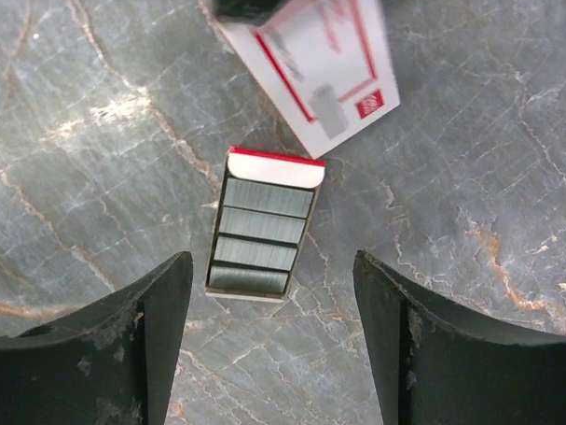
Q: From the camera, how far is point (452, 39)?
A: Estimated at 13.8 cm.
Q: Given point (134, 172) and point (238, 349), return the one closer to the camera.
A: Point (134, 172) is closest.
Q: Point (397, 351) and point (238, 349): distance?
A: Looks like 12.7 cm.
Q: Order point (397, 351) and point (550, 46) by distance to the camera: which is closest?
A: The nearer one is point (397, 351).
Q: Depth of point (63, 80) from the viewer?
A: I'd estimate 12.9 cm.
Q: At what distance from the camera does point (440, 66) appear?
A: The depth is 14.2 cm.
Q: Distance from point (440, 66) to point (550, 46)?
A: Best guess: 4.4 cm.
